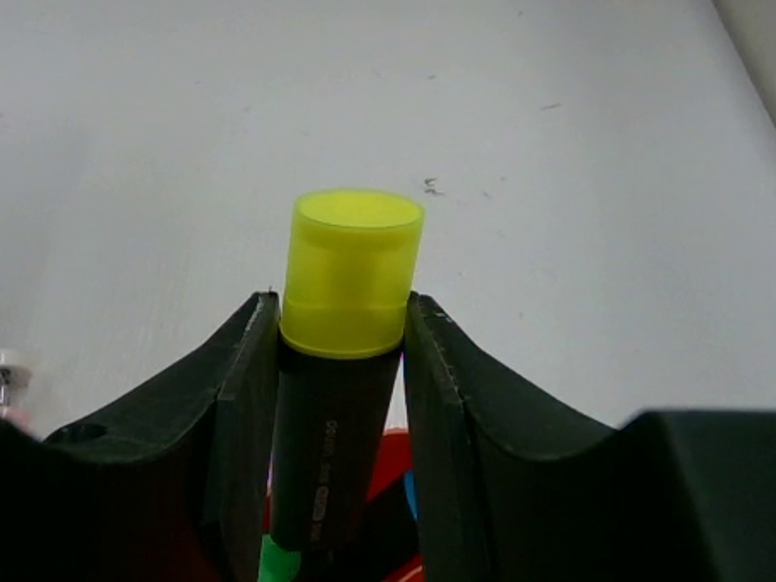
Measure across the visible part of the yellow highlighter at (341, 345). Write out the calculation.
Physical span ≈ 7.6 cm
Edges: (316, 551), (361, 191)
Apparent span = √((361 - 316)² + (551 - 191)²) = 363 px
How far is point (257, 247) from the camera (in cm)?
36.7
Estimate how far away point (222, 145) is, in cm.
40.6
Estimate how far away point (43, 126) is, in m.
0.39
